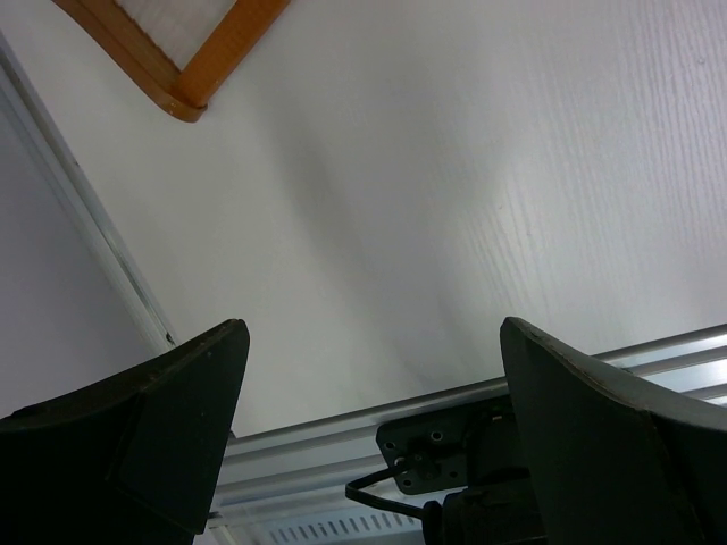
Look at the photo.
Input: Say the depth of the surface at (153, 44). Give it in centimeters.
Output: Roughly 27.9 centimeters.
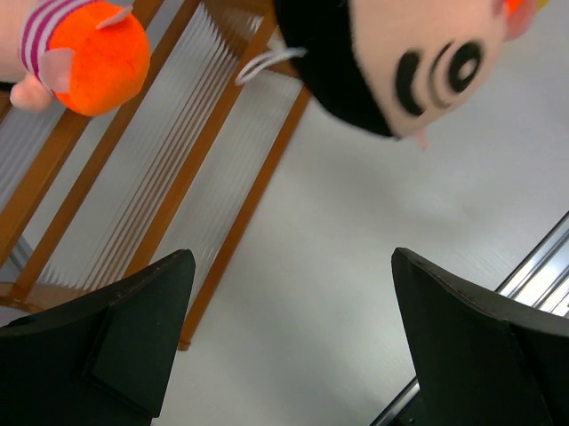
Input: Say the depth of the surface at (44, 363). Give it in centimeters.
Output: Roughly 6.2 centimeters.
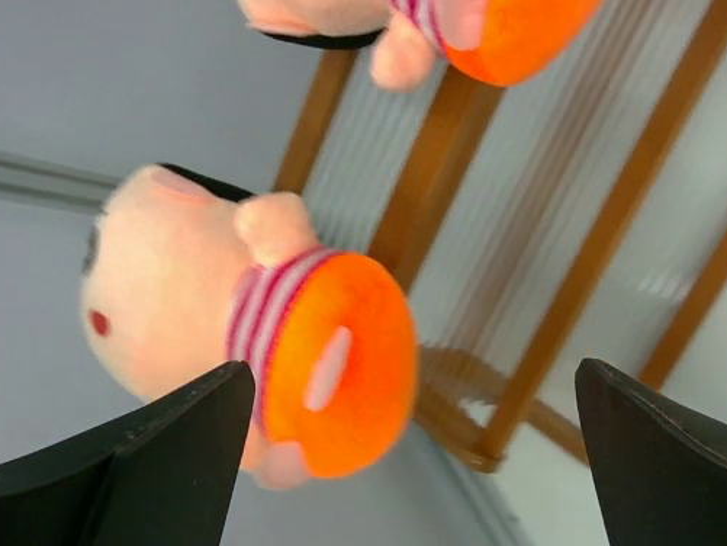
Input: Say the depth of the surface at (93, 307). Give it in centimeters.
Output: Roughly 25.3 centimeters.
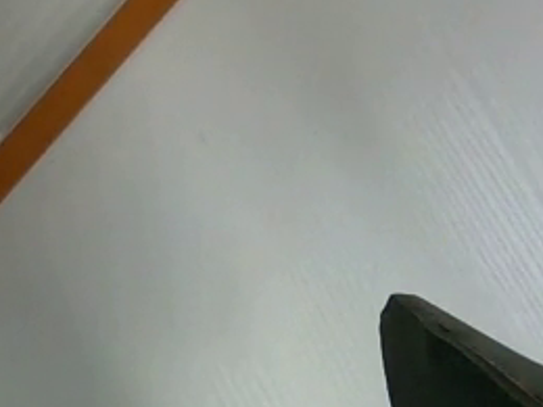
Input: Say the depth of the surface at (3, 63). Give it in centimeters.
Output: Roughly 43.4 centimeters.
